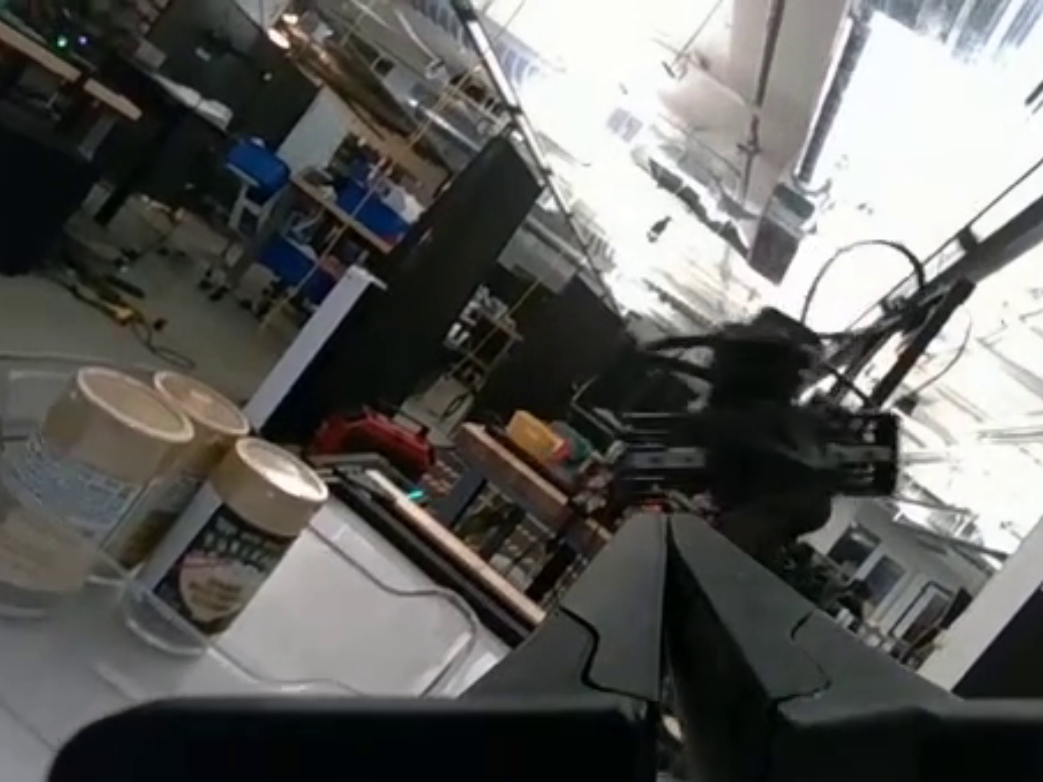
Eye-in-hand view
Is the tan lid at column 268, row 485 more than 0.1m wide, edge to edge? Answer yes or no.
No

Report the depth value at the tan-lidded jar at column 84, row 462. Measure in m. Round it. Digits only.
0.35

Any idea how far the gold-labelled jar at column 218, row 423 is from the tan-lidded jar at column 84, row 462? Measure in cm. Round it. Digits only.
8

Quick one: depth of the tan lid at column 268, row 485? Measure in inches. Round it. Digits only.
16

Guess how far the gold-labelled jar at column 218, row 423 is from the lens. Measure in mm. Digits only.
422

